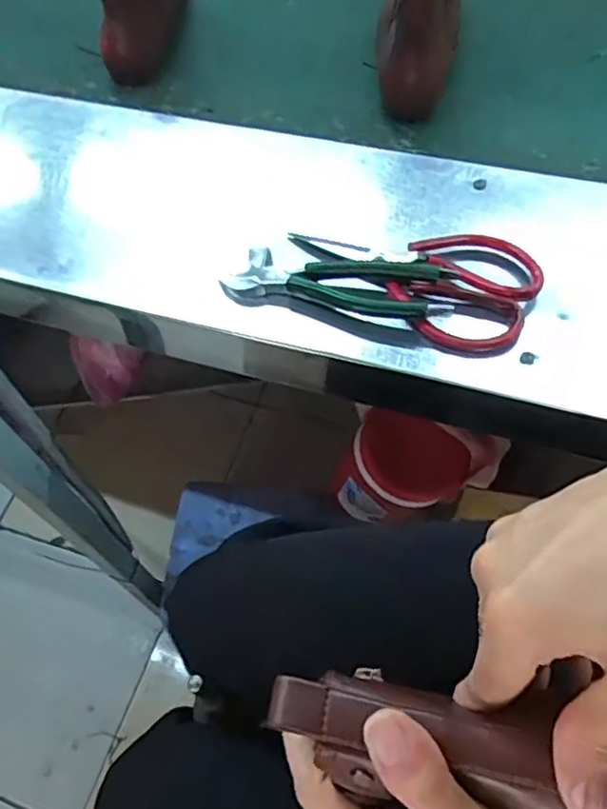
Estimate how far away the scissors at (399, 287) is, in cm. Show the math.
Edges: (285, 289), (542, 289)
Actual size across the view ≈ 20.4 cm
Size in pixels = 542 - 285 = 257 px
Focal length ≈ 650 px
Depth = focal length * actual size / size in pixels = 650 * 20.4 / 257 = 51.6 cm
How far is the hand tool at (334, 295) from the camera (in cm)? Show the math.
Edges: (221, 284), (430, 302)
Actual size across the view ≈ 16.5 cm
Size in pixels = sqrt((430 - 221)^2 + (302 - 284)^2) = 210 px
Depth = focal length * actual size / size in pixels = 650 * 16.5 / 210 = 51.1 cm
